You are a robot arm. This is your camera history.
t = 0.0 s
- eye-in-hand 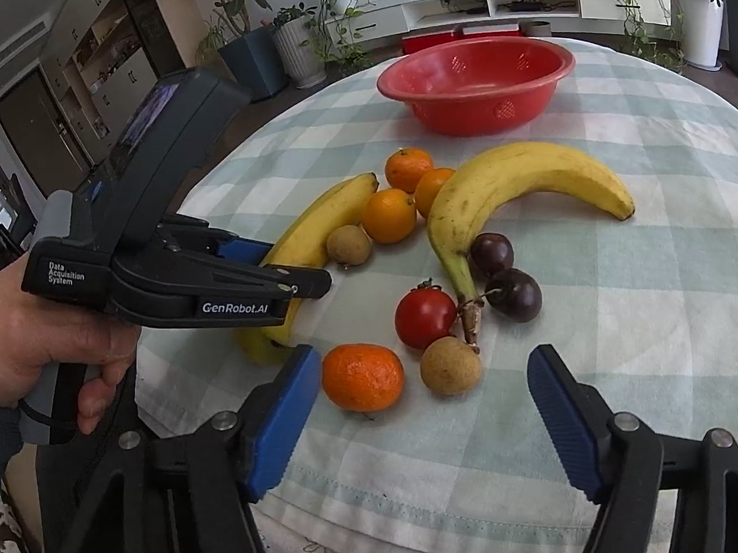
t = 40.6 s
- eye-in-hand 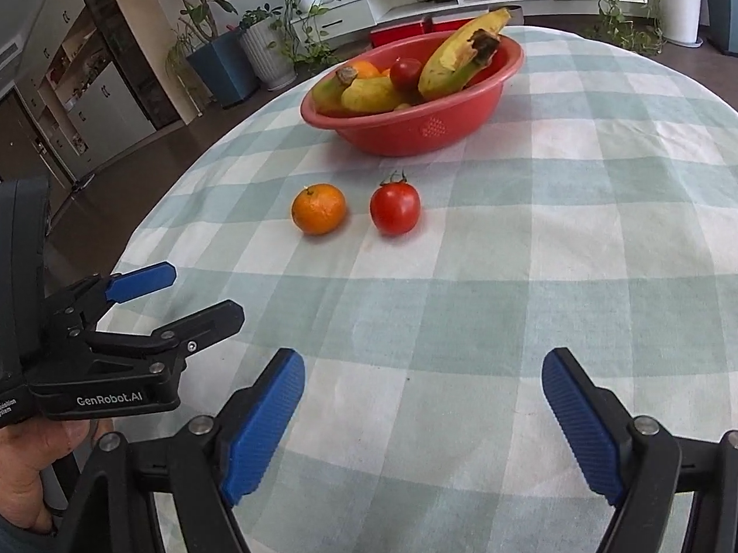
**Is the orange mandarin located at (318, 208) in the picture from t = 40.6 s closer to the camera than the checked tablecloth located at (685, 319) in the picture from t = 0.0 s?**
nope

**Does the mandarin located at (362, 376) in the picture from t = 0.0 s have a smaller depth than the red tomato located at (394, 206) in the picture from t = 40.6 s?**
yep

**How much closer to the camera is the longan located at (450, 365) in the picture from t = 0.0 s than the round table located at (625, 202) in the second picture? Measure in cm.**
4 centimetres

